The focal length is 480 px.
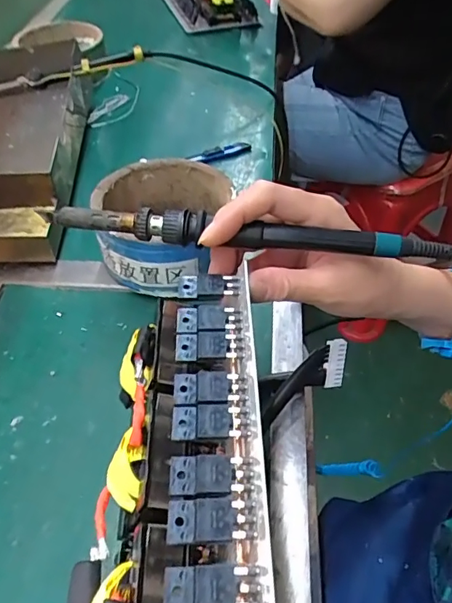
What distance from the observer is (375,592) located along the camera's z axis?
386 millimetres

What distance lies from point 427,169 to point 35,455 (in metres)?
0.96

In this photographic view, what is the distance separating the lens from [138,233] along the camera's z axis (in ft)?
0.91

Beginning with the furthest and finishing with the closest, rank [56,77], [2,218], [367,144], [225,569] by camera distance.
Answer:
[367,144], [56,77], [2,218], [225,569]

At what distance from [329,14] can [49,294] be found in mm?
596

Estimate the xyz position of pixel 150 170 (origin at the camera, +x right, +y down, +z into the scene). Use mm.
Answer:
(-71, -124, 453)

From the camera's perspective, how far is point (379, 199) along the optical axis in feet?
3.54

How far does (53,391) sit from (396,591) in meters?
0.30

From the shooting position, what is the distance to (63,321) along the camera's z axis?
1.354 ft

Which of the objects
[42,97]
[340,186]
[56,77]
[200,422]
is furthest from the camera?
[340,186]

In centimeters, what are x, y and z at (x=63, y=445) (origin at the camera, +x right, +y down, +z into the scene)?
(-11.3, 10.0, 34.0)

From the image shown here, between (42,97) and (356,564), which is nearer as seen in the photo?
(356,564)

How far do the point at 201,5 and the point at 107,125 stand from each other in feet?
1.25

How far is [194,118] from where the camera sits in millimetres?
649

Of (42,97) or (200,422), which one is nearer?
(200,422)

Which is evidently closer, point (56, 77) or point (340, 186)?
point (56, 77)

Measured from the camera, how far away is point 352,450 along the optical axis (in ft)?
3.84

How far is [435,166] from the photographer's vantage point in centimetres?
101.8

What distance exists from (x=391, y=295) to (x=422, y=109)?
751mm

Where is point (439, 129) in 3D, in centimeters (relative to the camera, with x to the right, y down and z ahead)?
(42.9, -34.6, 94.2)

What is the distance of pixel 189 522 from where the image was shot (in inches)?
7.17

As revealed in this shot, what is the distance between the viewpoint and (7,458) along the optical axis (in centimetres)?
33.4

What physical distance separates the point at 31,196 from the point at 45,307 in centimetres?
11.0
